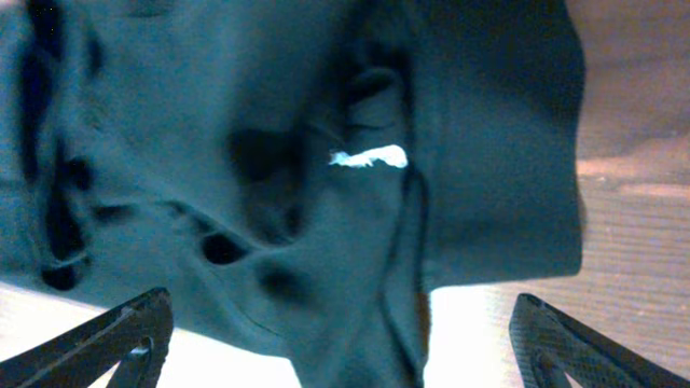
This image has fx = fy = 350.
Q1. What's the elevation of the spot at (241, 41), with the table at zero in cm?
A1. 5.8 cm

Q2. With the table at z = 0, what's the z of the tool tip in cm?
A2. 9.9 cm

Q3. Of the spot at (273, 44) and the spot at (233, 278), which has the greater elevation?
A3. the spot at (273, 44)

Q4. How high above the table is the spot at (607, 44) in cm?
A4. 0.0 cm

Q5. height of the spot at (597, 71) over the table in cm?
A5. 0.0 cm

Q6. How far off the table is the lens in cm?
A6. 18.1 cm

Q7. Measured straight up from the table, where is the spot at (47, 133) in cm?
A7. 1.7 cm

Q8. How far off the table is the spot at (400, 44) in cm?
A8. 2.4 cm

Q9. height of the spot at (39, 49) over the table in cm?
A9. 1.5 cm

